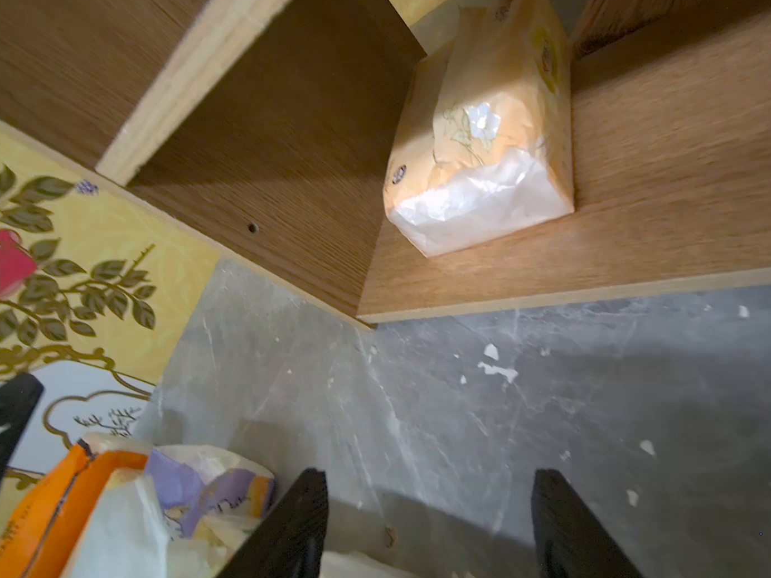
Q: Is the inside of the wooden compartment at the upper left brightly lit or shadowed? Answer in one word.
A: Shadowed
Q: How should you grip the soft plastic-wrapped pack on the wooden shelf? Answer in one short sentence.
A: Close the fingers gently around its sides so the soft wrapper isn't crushed or torn.
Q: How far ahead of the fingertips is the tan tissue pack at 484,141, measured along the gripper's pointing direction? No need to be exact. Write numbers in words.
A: Eleven centimetres.
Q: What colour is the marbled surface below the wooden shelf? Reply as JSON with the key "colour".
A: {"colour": "grey"}
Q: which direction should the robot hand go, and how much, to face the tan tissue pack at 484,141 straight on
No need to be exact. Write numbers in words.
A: Right three centimetres and up six centimetres.
